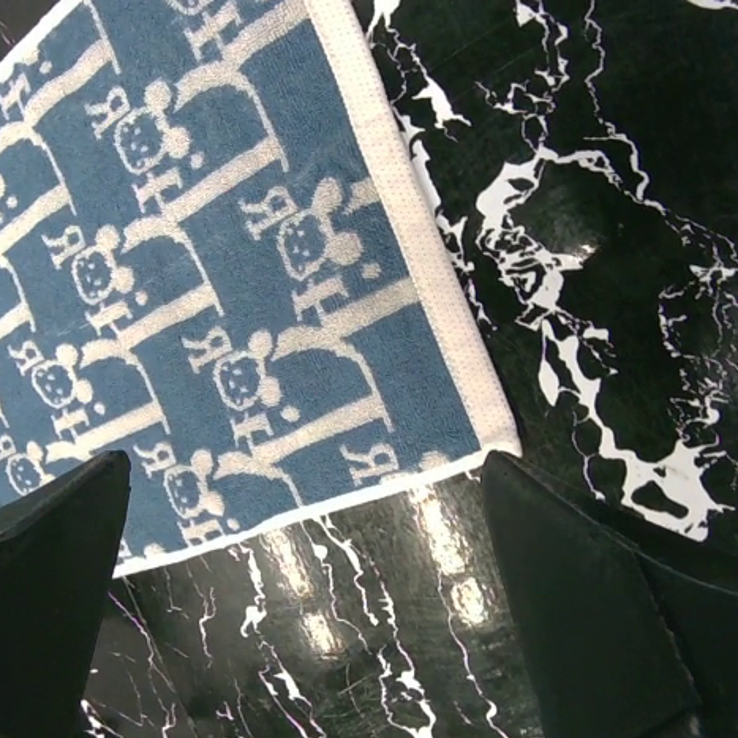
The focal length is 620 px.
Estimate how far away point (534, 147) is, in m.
0.205
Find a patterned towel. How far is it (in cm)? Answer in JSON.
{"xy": [163, 248], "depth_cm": 27.7}
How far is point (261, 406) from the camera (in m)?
0.273
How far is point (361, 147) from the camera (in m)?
0.228
